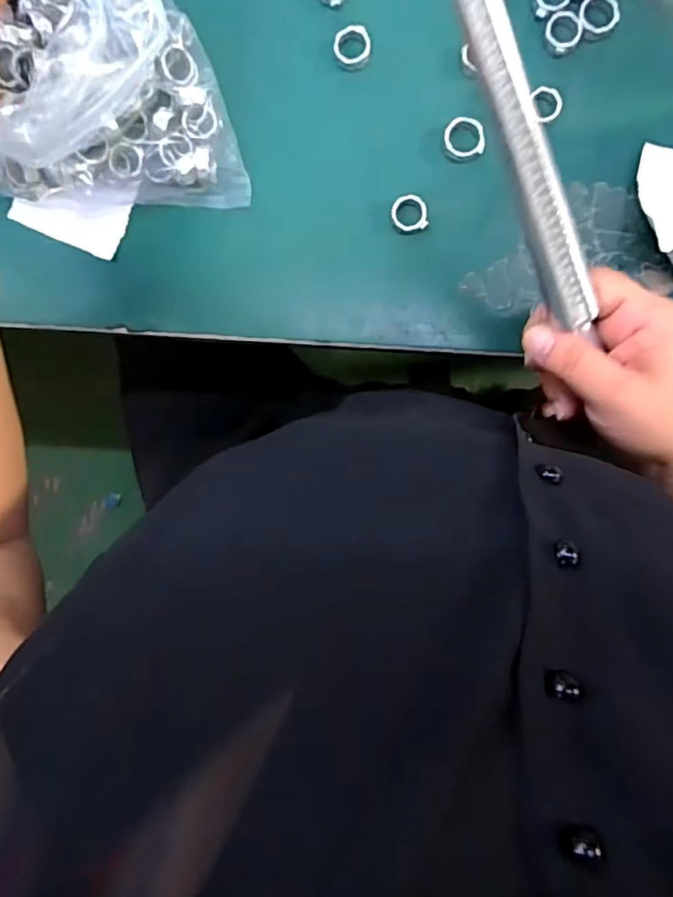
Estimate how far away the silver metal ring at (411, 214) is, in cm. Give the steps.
Endpoints: (409, 193), (409, 234)
Real size: about 2.5 cm
Apparent size = 234 - 193 = 41 px
Focal length: about 570 px
Distance from the camera = focal length * real size / apparent size = 570 * 2.5 / 41 = 34.8 cm
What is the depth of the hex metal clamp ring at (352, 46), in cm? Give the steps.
Endpoints: (351, 24), (351, 69)
Real size: about 2.7 cm
Apparent size = 69 - 24 = 45 px
Distance from the camera = focal length * real size / apparent size = 570 * 2.7 / 45 = 34.2 cm
